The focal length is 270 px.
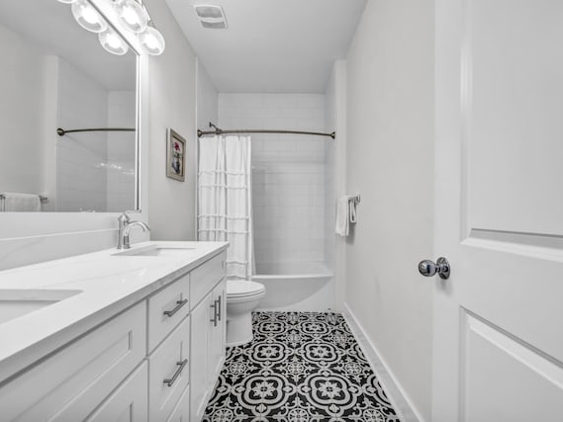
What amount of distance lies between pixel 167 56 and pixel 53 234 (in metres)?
1.51

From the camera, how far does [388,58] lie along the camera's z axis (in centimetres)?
144

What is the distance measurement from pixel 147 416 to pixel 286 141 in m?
2.95

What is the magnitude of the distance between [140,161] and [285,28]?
1.51 meters

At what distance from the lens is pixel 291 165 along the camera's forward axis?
328 cm

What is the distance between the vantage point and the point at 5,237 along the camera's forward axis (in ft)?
2.91

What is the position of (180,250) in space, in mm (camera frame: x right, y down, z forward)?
(-550, 217, 1502)

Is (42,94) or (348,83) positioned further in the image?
(348,83)

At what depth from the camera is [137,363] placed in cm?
67

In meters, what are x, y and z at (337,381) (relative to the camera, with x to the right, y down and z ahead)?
(0.33, 0.98, 1.53)

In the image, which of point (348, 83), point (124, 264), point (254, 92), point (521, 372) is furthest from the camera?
point (254, 92)

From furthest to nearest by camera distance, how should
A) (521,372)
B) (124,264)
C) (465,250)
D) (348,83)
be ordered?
(348,83)
(124,264)
(465,250)
(521,372)

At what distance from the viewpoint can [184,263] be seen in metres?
0.96

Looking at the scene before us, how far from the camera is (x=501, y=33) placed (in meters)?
0.49

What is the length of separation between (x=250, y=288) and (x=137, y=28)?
1.75m

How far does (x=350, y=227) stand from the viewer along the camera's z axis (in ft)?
7.45

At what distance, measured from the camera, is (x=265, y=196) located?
3.30m

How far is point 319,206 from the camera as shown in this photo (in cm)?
328

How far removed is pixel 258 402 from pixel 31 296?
1188mm

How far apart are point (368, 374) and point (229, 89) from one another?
310cm

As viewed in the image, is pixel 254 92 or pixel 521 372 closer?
pixel 521 372

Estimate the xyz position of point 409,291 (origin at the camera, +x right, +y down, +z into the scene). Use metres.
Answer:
(0.58, 0.36, 1.19)

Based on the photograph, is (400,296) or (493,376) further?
(400,296)
